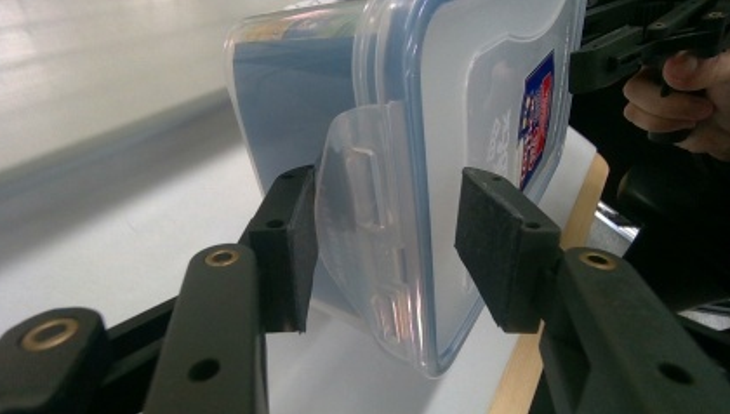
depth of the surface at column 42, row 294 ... 17.0 centimetres
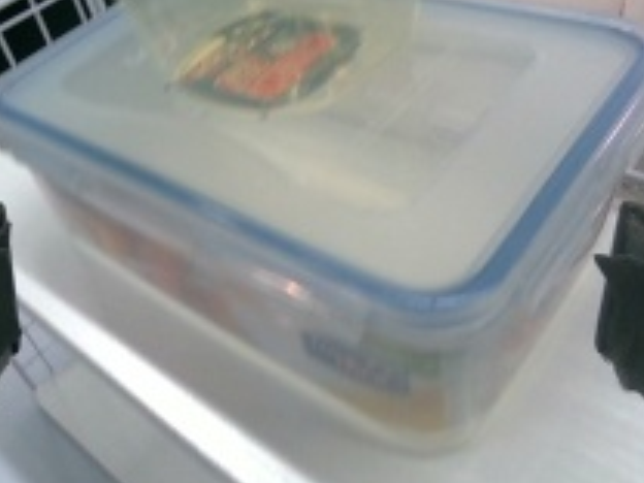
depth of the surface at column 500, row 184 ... 15.8 centimetres
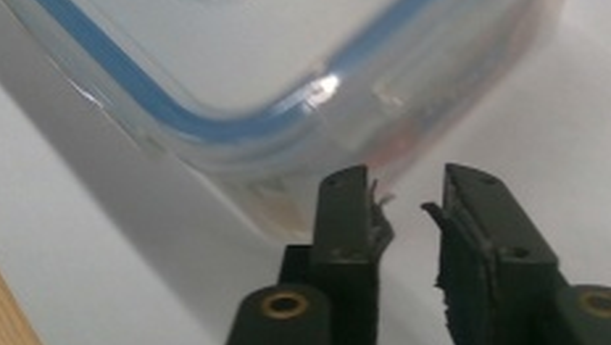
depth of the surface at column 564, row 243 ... 13.9 centimetres
